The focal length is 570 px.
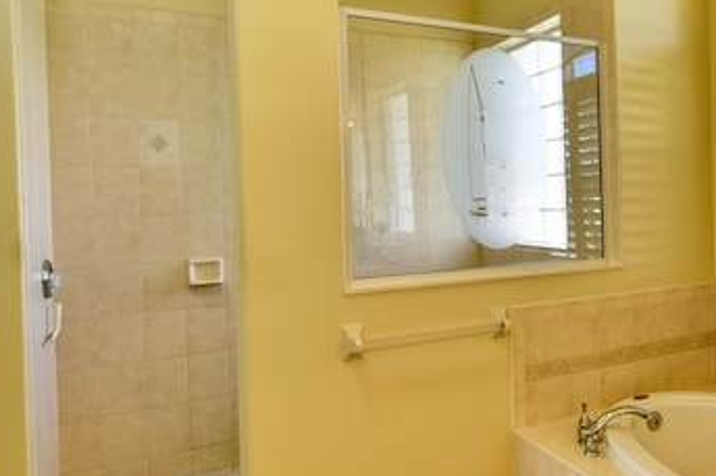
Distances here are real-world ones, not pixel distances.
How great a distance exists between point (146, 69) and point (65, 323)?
1198 millimetres

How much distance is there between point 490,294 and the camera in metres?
2.10

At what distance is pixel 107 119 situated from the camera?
8.95 ft

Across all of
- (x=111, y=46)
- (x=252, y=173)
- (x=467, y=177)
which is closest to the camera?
(x=252, y=173)

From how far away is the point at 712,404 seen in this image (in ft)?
6.86

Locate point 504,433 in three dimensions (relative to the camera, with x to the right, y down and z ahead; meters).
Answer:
(0.57, 0.74, 2.15)

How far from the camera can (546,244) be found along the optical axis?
2.24 metres

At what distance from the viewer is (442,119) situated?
2.11 meters

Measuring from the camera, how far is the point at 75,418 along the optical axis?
110 inches

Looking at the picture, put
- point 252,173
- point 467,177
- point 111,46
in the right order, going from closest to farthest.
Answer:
point 252,173 → point 467,177 → point 111,46

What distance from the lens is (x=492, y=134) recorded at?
7.17 feet

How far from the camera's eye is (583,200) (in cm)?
230

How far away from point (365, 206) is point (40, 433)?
1.56 m

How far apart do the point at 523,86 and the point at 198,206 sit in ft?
5.37

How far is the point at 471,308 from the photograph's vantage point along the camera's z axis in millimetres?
2076

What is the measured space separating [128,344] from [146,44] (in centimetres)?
139

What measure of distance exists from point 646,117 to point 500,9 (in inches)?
44.2

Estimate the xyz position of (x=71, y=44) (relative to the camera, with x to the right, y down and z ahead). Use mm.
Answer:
(-1234, -866, 2671)

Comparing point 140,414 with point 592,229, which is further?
point 140,414

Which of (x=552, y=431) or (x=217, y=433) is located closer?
(x=552, y=431)

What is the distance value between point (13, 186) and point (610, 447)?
2.24 m

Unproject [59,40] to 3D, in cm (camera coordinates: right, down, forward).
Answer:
(-128, -88, 266)
